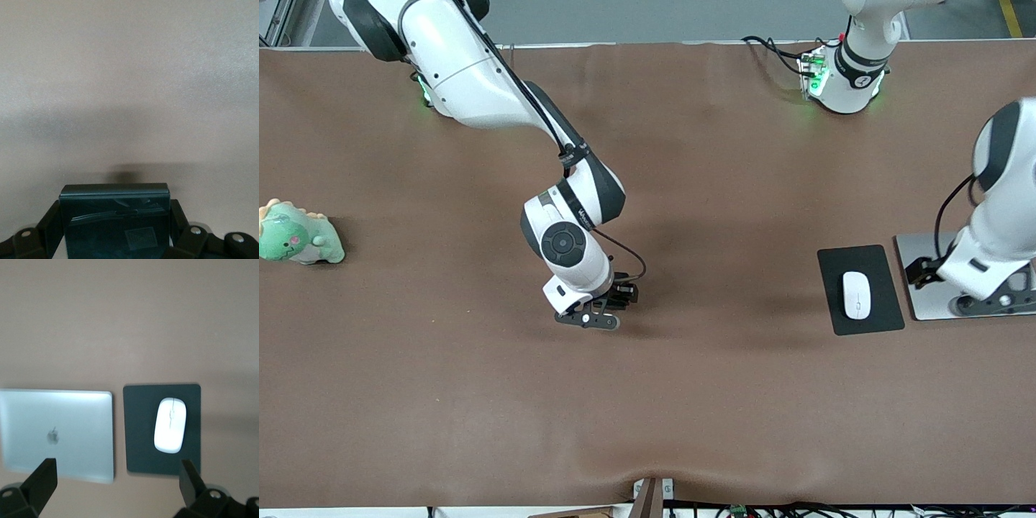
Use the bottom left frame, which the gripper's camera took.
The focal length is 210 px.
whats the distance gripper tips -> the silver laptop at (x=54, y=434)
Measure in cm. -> 38.3 centimeters
